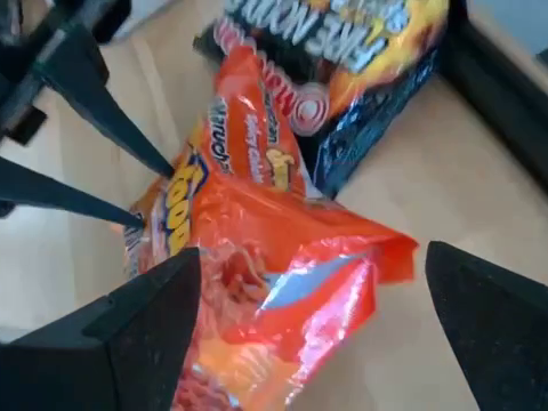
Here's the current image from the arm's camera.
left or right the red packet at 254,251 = left
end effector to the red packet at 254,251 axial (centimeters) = 2
